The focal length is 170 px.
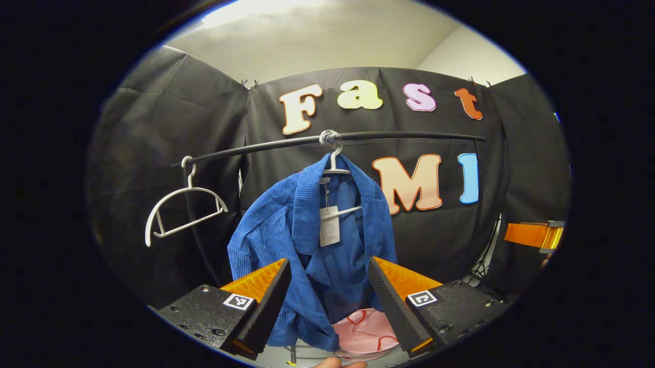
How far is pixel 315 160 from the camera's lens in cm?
80.1

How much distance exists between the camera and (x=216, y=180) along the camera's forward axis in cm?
62.5

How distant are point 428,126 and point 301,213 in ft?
2.583

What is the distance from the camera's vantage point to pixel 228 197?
70.7 centimetres

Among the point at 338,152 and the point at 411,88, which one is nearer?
the point at 338,152

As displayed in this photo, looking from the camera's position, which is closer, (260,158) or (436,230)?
(436,230)

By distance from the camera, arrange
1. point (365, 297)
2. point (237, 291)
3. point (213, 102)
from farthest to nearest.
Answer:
1. point (213, 102)
2. point (365, 297)
3. point (237, 291)

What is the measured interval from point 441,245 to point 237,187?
3.648 feet

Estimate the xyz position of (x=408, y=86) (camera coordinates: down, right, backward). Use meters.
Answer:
(-0.622, 0.440, -0.650)

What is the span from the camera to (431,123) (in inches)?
25.54

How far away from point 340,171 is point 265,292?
0.266 meters

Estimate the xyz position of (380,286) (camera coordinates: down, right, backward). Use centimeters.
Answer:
(8.6, 4.1, -9.7)

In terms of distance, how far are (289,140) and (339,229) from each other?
22.9 centimetres

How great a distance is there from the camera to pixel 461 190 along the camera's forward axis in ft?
2.015

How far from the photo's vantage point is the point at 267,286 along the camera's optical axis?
0.091m

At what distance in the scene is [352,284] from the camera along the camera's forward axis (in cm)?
36.2

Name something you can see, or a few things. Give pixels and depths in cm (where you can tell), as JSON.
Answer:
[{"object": "empty white hanger", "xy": [181, 209]}, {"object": "pink laundry hamper", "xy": [366, 332]}, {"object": "black rail", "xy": [389, 136], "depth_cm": 31.4}, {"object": "blue corduroy jacket", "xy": [312, 240], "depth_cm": 23.6}]

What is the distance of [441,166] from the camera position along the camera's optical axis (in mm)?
641
